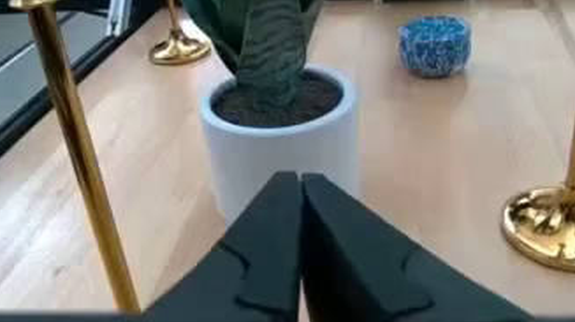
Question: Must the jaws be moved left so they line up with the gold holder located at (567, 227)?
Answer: No.

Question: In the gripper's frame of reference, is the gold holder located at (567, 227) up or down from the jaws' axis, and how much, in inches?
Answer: Down by 4.5 in.

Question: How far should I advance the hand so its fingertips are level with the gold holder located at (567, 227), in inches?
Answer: 6.5 in.

